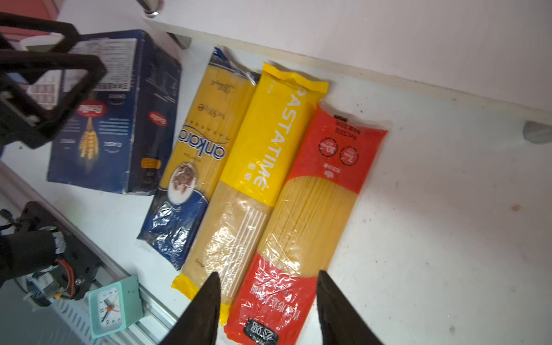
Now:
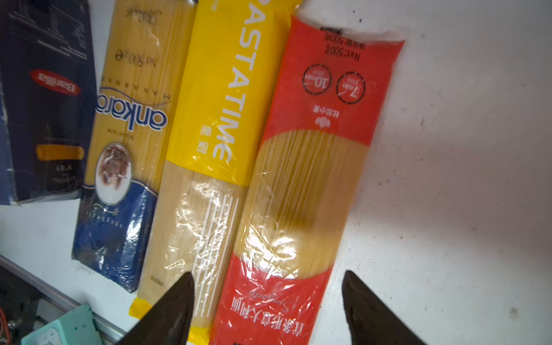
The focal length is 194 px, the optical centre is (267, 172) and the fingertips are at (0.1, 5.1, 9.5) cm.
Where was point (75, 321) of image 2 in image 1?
[129, 286]
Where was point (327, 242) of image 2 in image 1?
[323, 255]
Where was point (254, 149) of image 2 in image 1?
[282, 183]
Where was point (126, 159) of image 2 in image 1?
[193, 175]
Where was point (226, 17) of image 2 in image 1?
[275, 99]
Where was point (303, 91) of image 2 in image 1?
[318, 153]
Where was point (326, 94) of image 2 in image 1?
[333, 157]
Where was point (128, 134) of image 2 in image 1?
[197, 158]
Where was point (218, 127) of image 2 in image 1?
[260, 165]
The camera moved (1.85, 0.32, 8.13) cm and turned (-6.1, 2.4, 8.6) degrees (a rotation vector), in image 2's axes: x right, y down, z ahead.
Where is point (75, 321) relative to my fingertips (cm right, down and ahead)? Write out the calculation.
Same point in image 1: (129, 286)
Lens distortion: small
Corrected for the turn = (129, 286) rotated by (6.1, -2.4, -8.6) degrees = (142, 281)
Shift in x = 142 - 75 = 67 px
Pixels from centre = 142 - 267 = -125 px
Depth = (focal length * move right - pixels from centre * move ahead) / shift = (194 * 1.85 - (-125) * 8.13) / 67 = (358.9 - (-1016.25)) / 67 = 1375.15 / 67 = 20.5 cm
Right of the camera ≈ -20.4 cm
Down from the camera ≈ 14.8 cm
From the fingertips = (right, down, depth) - fingertips = (-20.4, 14.8, 20.5) - (0.1, 5.1, 9.5) = (-20.5, 9.7, 11.0) cm
Between the fingers? no
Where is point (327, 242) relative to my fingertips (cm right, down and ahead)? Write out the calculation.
Same point in image 1: (323, 255)
Lens distortion: small, but non-square pixels can throw off triangulation
Depth ≈ 15.6 cm
Right of the camera ≈ 4.8 cm
Down from the camera ≈ 5.3 cm
From the fingertips = (right, down, depth) - fingertips = (4.8, 5.3, 15.6) - (0.1, 5.1, 9.5) = (4.7, 0.2, 6.1) cm
Between the fingers? no
